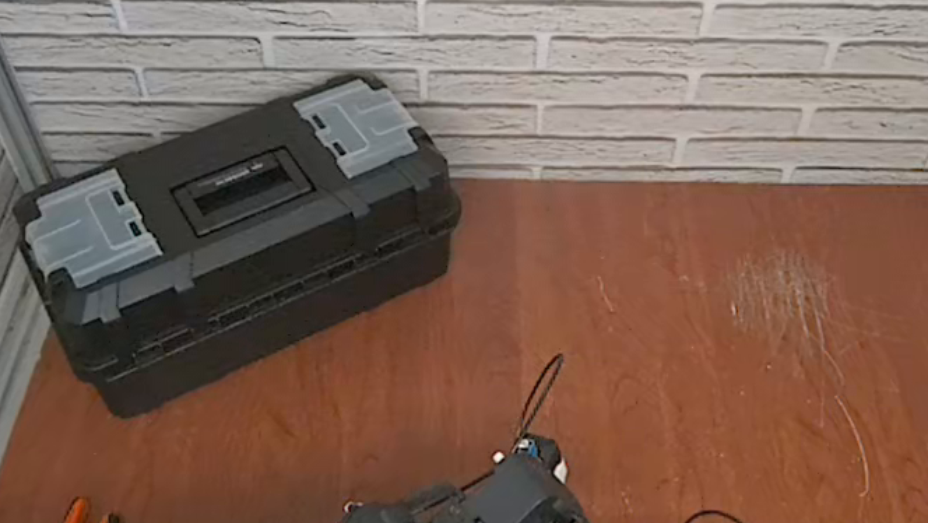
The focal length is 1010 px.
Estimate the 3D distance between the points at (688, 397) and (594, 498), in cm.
15.9
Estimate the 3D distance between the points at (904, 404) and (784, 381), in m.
0.123
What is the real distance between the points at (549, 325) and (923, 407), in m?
0.396
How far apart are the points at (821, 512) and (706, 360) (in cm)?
19.7
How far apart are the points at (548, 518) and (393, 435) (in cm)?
39.7
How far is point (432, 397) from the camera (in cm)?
104.8
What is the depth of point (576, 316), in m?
1.118
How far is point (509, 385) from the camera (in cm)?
105.9
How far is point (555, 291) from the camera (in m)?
1.141
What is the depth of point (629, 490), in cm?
98.3
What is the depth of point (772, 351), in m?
1.089
